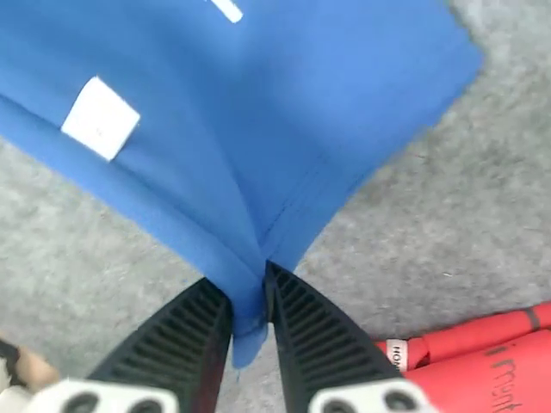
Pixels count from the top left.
the spot at pixel (387, 165) further from lens than the spot at pixel (303, 45)
(Y/N)
Y
How far into the scene is the spot at pixel (251, 171), counting from the camera? (in centimeters) Reply in plain English.
I'd estimate 16.4cm.
The spot at pixel (525, 238) or the spot at pixel (3, 335): which one is farther away from the camera? Reply in plain English.
Looks like the spot at pixel (3, 335).
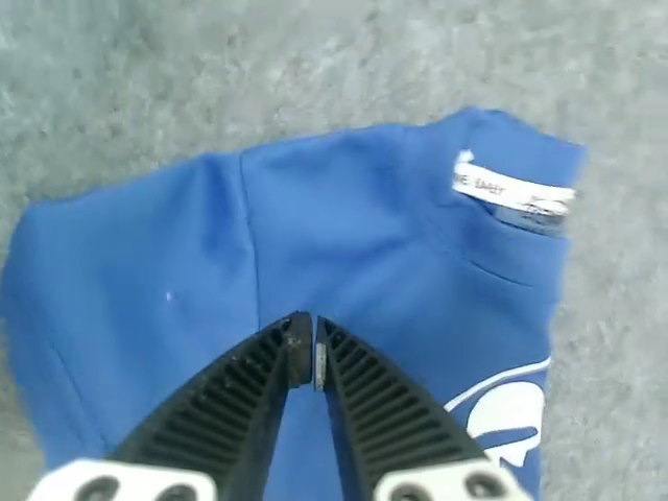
the spot at pixel (634, 130) further from lens than the spot at pixel (69, 387)
(Y/N)
Y
How far into the scene is the spot at pixel (611, 81), counting from the camera? (in centimeters) Reply in plain English.
I'd estimate 20.2cm.
The spot at pixel (424, 19) or the spot at pixel (606, 267): which one is farther away from the camera? Reply in plain English.
Looks like the spot at pixel (606, 267).
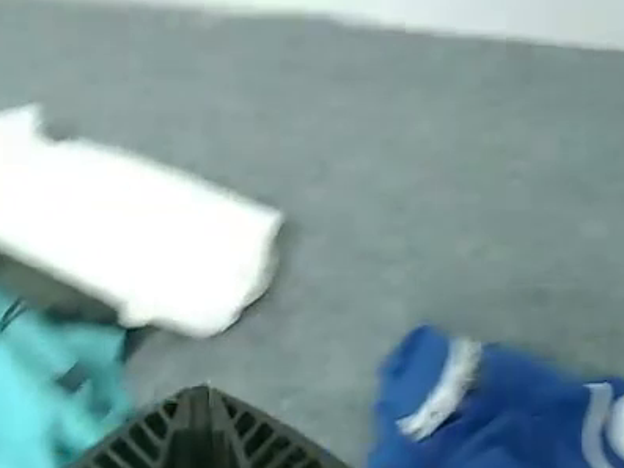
the spot at pixel (176, 201) further from lens than the spot at pixel (118, 8)
(Y/N)
N
How far into the scene is the spot at pixel (348, 296), counting from the camera? (in centimeters) Reply in plain English.
I'd estimate 39.1cm.
The spot at pixel (544, 195) or the spot at pixel (91, 418): which one is farther away from the camera? Reply in plain English.
Looks like the spot at pixel (544, 195).
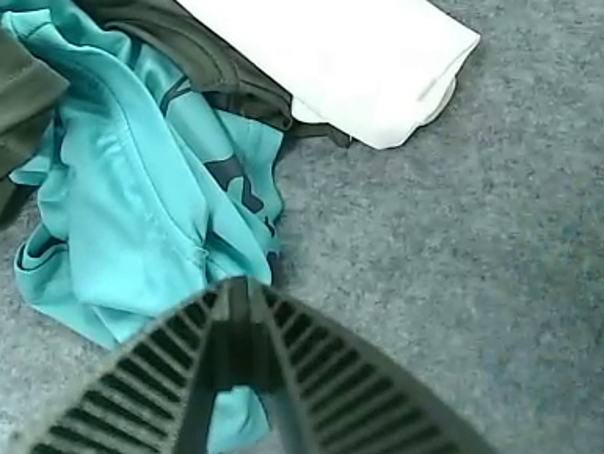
How far into the scene is the spot at pixel (226, 415), counting from the camera? (in centimeters) Reply in plain English.
I'd estimate 30.8cm.
